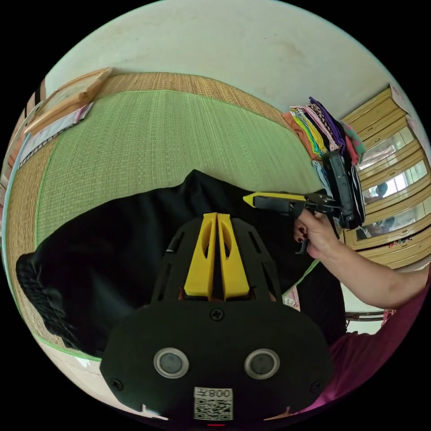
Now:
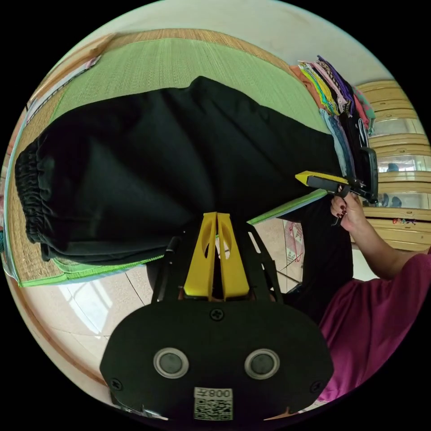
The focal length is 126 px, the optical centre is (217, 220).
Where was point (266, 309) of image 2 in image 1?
on the gripper
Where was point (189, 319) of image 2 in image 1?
on the gripper
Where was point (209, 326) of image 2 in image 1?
on the gripper
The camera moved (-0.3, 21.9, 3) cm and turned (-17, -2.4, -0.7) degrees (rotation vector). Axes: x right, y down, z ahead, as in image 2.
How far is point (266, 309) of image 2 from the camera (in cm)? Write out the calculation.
In image 1: it moves with the camera, so can't triangulate
Depth ≈ 4.8 cm
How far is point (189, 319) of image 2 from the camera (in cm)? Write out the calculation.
In image 1: it moves with the camera, so can't triangulate
Depth ≈ 4.5 cm
